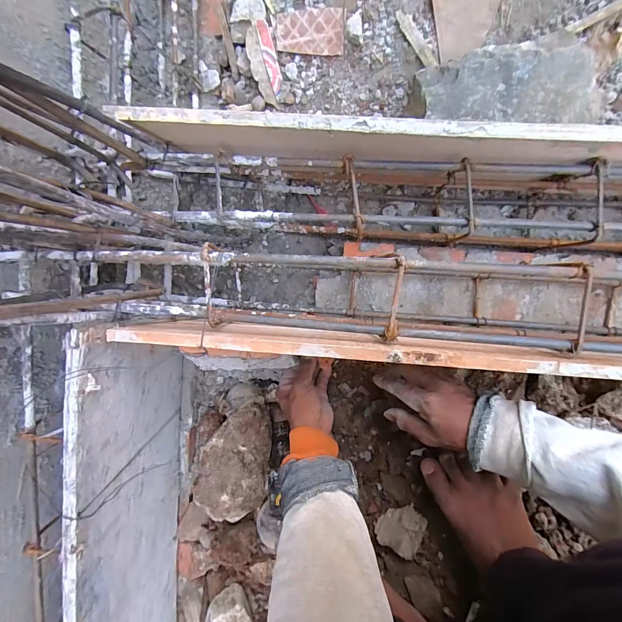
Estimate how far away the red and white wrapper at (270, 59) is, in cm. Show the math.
Opposite edges: (258, 19), (278, 96)
Actual span ≈ 13.8 cm
Span in the image = √((278 - 258)² + (96 - 19)²) = 80 px
Focal length ≈ 350 px
Distance = focal length · actual span / span in the image = 350 · 13.8 / 80 = 60.4 cm
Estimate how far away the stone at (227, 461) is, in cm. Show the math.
Opposite edges: (249, 402), (231, 523)
Actual span ≈ 20.0 cm
Span in the image = √((249 - 231)² + (523 - 402)²) = 122 px
Distance = focal length · actual span / span in the image = 350 · 20.0 / 122 = 57.4 cm
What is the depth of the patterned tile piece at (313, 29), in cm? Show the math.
Opposite edges: (274, 32), (343, 32)
Actual span ≈ 11.7 cm
Span in the image = 343 - 274 = 69 px
Distance = focal length · actual span / span in the image = 350 · 11.7 / 69 = 59.3 cm
